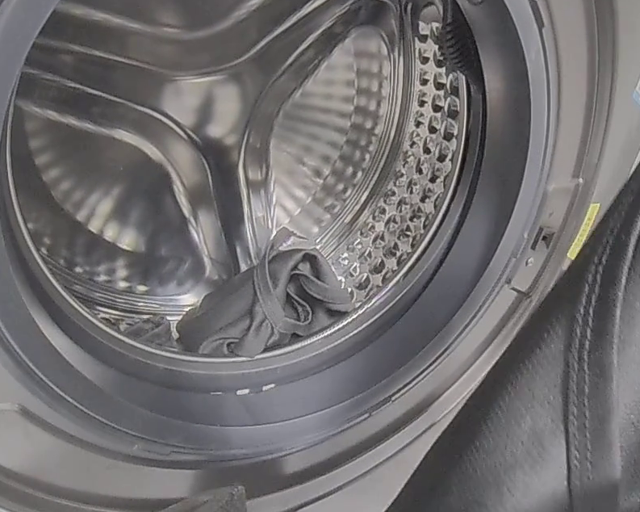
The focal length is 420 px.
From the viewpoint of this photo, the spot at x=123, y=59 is 0.38 m away.
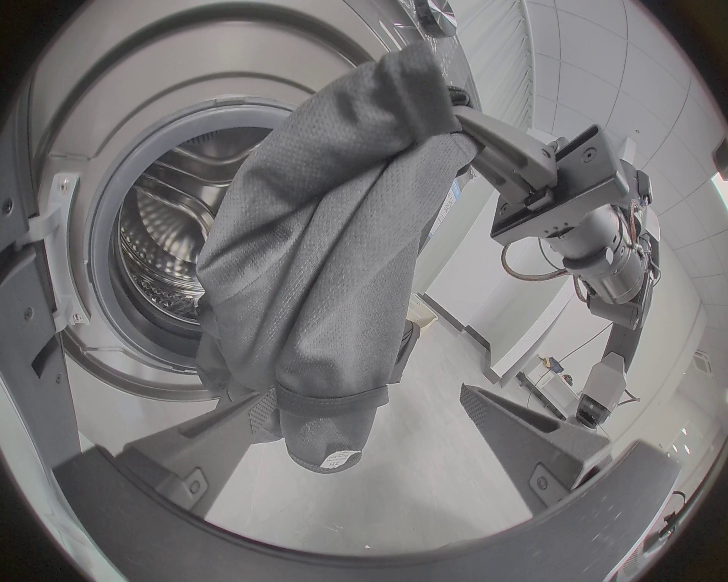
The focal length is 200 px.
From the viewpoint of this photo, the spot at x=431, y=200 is 0.09 m away.
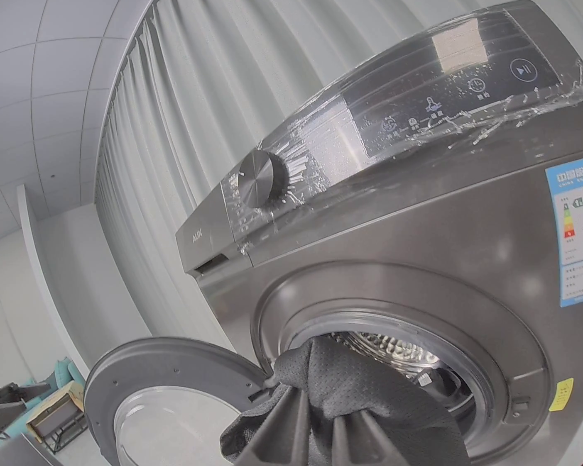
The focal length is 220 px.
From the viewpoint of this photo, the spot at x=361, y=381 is 0.06 m away.
